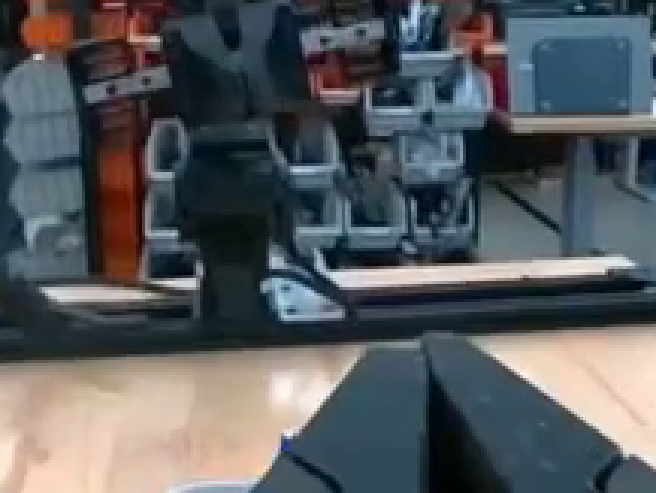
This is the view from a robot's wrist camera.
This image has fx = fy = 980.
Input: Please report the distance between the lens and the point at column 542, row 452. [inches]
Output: 2.9
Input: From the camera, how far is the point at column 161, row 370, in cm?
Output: 70.3
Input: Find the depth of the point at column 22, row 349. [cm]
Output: 72.3
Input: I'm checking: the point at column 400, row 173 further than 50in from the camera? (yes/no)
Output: yes
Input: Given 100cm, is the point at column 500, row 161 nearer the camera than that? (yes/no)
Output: no
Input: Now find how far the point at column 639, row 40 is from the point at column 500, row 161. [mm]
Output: 460
